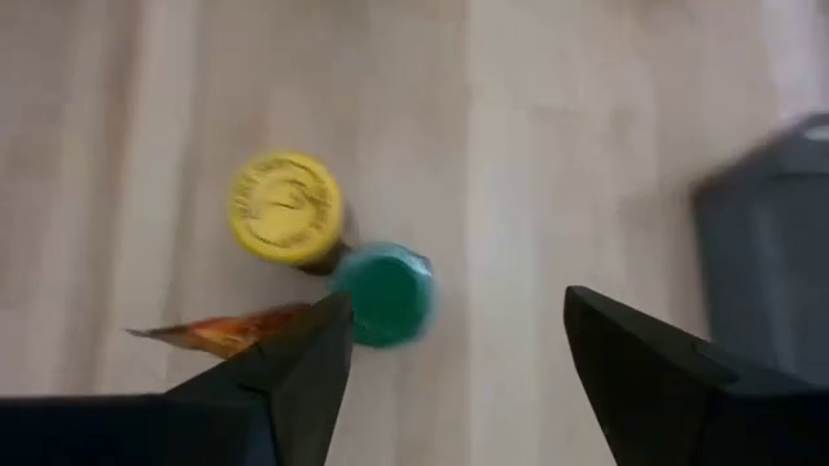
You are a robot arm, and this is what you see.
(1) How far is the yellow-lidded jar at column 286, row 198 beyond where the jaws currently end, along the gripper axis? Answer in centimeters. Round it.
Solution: 8 centimeters.
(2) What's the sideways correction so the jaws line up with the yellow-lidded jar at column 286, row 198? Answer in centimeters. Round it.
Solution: 7 centimeters left.
